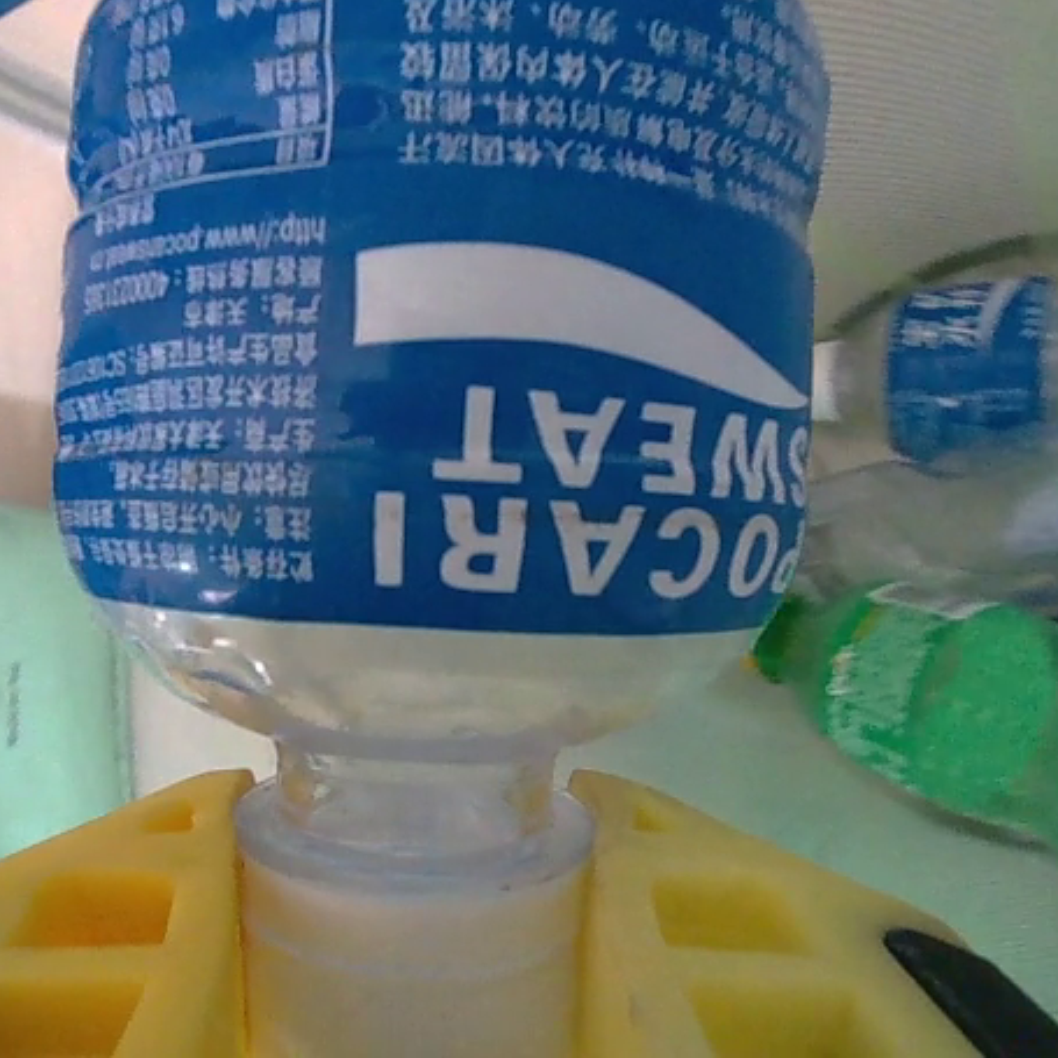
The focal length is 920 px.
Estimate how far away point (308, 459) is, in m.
0.065
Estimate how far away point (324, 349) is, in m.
0.065
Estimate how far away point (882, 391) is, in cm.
33.2
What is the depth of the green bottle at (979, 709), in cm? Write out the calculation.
True size: about 6.0 cm
Endpoints: (937, 806), (1023, 613)
Size in pixels = sqrt((1023 - 937)^2 + (806 - 613)^2) = 211 px
Distance from the camera = focal length * true size / size in pixels = 920 * 6.0 / 211 = 26.2 cm
